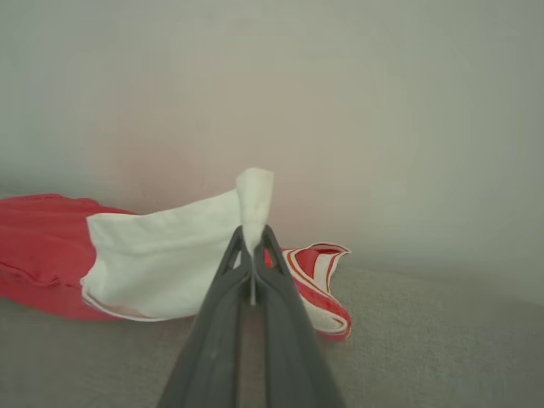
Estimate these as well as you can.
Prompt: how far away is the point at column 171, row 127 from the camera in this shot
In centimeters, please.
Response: 38.4

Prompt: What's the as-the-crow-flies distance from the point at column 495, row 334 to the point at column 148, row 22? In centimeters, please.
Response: 46.5

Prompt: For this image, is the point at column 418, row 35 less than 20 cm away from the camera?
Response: no

